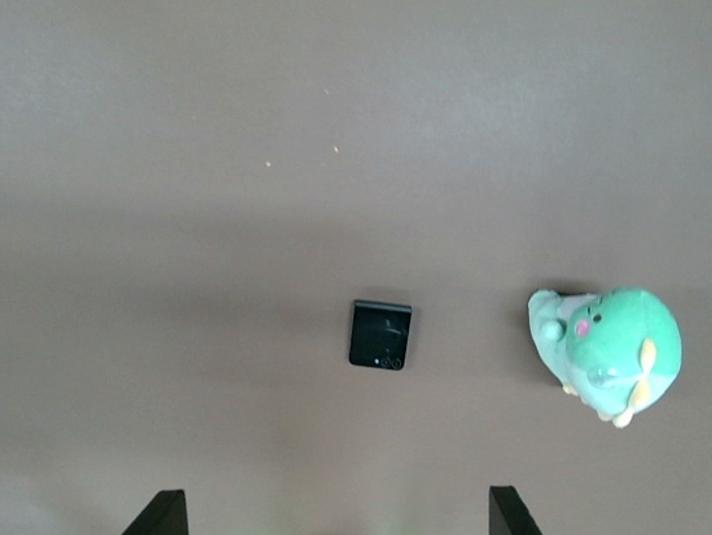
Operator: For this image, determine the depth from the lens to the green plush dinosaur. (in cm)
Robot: 46.4
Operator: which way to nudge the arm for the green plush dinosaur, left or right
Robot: right
